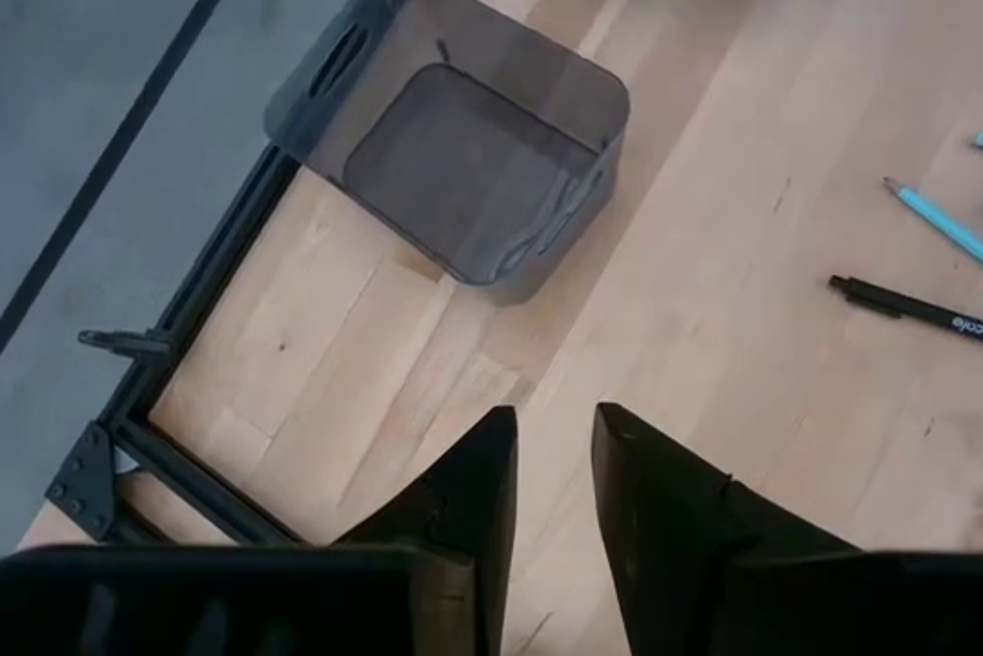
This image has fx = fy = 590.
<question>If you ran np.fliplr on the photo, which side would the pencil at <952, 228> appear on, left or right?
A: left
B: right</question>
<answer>A</answer>
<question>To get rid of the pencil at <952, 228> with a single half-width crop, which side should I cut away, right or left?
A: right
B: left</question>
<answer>A</answer>
